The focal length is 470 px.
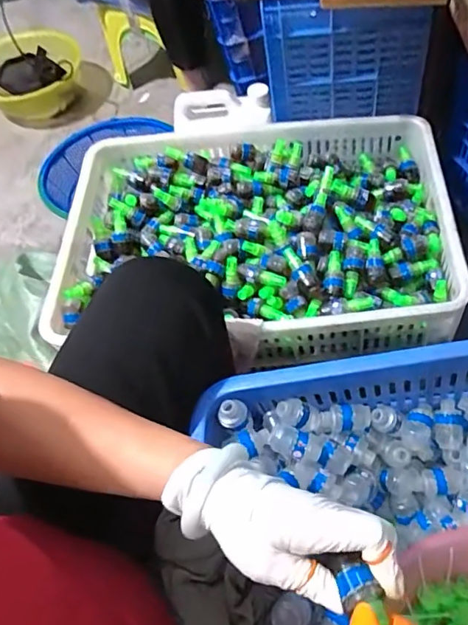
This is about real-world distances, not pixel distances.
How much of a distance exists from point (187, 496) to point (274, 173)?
63.5 centimetres

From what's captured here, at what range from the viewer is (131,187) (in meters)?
0.945

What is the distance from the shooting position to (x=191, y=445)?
0.363 m

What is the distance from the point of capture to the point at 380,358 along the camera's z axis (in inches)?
18.22

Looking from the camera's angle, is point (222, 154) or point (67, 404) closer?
point (67, 404)

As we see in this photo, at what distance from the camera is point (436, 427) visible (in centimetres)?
49.7

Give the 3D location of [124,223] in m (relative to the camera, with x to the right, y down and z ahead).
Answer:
(-0.169, -0.142, 0.869)

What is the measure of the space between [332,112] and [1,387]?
73.5 cm

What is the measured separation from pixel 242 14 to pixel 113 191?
1.651 ft

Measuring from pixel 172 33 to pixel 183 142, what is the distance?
18.28 inches

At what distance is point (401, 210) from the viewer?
2.459 feet

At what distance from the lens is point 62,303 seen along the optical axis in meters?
0.747

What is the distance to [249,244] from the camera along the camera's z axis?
0.741 metres

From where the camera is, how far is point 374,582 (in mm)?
276

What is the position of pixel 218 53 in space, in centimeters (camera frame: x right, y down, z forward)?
(-1.4, -59.6, 119.1)

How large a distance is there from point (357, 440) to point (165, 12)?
1.096 meters

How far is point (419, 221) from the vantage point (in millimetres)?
738

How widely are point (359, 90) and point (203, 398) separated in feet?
2.110

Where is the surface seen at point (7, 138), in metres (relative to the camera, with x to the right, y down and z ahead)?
(-0.658, -0.516, 1.656)
